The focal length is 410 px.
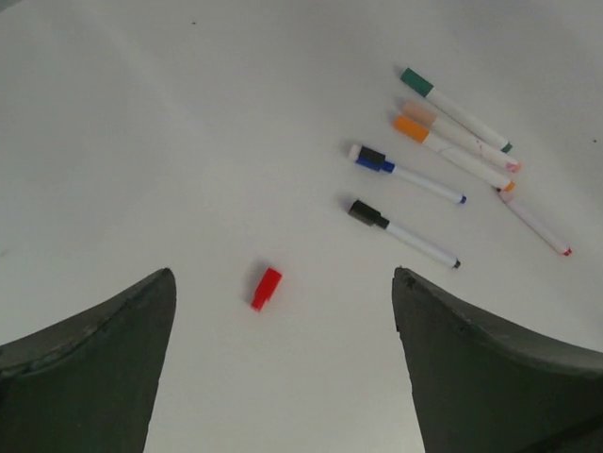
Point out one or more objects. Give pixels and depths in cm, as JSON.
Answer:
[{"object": "black pen", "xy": [402, 235], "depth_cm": 34.7}, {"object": "orange pen", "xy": [451, 153], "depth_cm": 36.8}, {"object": "red pen", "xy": [536, 225], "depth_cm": 37.3}, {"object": "blue pen", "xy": [405, 173], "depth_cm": 35.7}]

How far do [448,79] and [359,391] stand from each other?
297mm

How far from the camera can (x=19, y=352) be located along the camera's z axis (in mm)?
72

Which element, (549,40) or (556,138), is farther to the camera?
(549,40)

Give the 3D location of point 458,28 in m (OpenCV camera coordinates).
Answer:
(0.157, -0.198, 0.410)

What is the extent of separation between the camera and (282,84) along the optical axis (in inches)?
14.20

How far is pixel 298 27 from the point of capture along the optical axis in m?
0.38

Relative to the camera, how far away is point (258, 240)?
327 mm

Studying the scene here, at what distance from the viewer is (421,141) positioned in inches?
14.51

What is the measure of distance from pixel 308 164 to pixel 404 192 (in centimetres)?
8.9

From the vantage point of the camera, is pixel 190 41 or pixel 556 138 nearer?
pixel 190 41

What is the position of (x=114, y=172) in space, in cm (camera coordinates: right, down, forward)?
(-14.9, -4.3, 31.6)

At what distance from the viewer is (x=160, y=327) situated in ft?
0.42

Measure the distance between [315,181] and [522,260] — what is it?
199mm

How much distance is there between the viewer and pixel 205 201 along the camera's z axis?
32.5 cm

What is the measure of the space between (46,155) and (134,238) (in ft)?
0.32

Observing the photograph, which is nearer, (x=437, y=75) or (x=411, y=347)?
(x=411, y=347)

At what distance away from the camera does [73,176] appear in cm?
31.0
